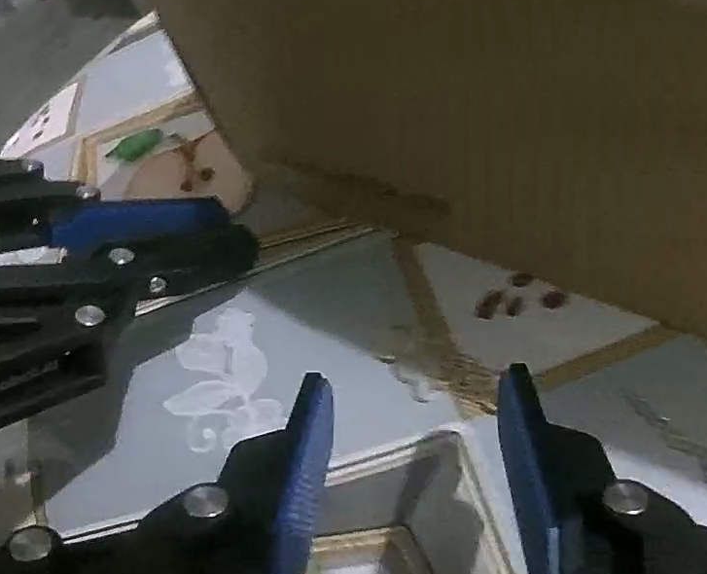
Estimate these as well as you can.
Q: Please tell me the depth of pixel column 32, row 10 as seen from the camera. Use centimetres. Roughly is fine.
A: 191 cm
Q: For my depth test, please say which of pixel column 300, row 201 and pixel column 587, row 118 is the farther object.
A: pixel column 300, row 201
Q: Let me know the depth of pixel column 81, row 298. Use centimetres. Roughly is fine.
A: 13 cm
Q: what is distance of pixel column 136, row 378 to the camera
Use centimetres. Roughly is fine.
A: 19 cm
